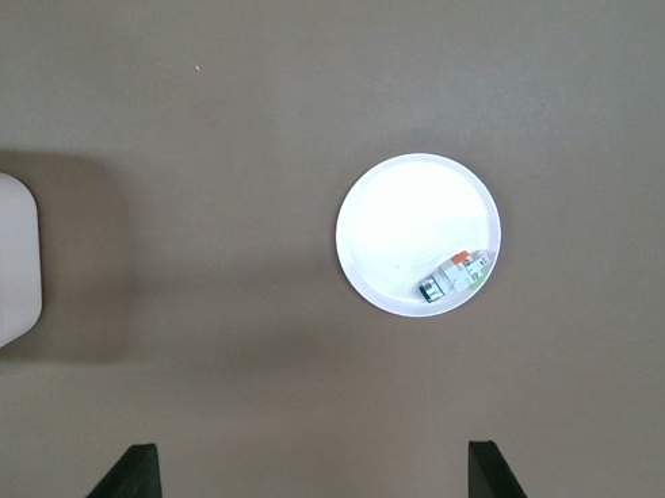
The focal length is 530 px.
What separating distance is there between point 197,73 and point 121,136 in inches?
4.50

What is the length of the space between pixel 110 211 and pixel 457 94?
0.423m

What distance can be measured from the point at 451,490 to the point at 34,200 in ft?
2.027

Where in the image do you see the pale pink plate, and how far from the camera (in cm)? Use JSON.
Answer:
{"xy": [400, 219], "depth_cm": 59.9}

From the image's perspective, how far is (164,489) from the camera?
670mm

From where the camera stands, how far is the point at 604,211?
58.6cm

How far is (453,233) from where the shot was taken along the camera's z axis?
23.45 inches

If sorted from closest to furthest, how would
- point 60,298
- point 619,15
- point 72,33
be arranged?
point 619,15 → point 72,33 → point 60,298

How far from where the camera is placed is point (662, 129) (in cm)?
57.0

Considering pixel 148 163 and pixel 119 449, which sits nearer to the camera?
pixel 148 163

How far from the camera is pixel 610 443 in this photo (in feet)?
2.041

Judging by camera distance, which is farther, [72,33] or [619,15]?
[72,33]

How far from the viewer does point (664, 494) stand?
2.054 feet

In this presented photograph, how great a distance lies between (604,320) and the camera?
60.3cm

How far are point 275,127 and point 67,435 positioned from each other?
18.51 inches

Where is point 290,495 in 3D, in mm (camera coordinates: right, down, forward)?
(-53, 315, 660)

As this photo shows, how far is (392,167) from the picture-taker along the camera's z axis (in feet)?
1.927

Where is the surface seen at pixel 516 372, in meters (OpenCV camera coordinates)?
(0.221, 0.149, 0.618)
